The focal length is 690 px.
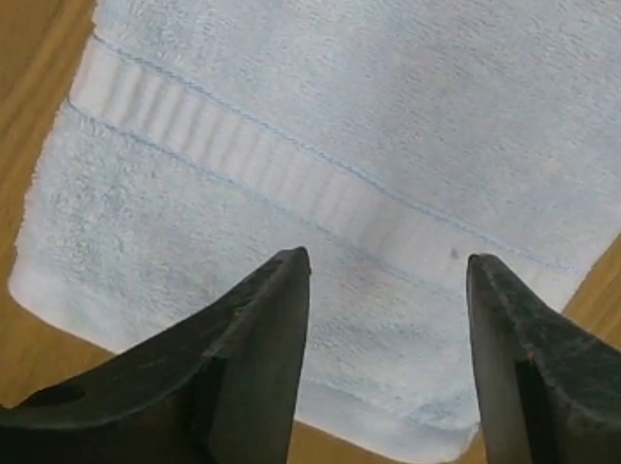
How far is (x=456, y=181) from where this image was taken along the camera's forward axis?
19.8 centimetres

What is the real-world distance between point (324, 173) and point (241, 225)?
0.107ft

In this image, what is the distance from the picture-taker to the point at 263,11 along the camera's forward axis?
0.192 m

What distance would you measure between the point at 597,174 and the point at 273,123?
95 millimetres

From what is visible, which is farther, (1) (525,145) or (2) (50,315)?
(2) (50,315)

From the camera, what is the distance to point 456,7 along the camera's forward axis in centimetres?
17.9

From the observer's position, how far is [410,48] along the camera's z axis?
0.186 metres

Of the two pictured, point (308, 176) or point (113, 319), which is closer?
point (308, 176)

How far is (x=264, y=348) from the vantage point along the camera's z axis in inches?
4.18

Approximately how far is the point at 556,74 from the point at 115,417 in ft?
0.504

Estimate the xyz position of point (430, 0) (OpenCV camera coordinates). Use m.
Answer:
(0.032, -0.062, 0.180)

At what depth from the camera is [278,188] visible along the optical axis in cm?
21.3

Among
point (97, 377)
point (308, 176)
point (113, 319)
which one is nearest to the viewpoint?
point (97, 377)

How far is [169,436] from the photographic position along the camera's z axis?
68 millimetres

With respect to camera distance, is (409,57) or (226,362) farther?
(409,57)

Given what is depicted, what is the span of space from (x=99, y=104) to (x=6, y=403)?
0.124 metres

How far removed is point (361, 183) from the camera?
20.6cm

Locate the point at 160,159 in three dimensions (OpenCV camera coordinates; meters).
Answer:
(-0.045, -0.023, 0.218)

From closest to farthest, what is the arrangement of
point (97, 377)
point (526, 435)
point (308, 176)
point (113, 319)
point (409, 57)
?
1. point (526, 435)
2. point (97, 377)
3. point (409, 57)
4. point (308, 176)
5. point (113, 319)

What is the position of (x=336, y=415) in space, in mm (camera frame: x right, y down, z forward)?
(10, 63, 241)

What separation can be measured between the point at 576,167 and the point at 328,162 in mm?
72

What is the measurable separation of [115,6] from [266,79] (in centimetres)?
4.7

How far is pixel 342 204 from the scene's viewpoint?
210 millimetres
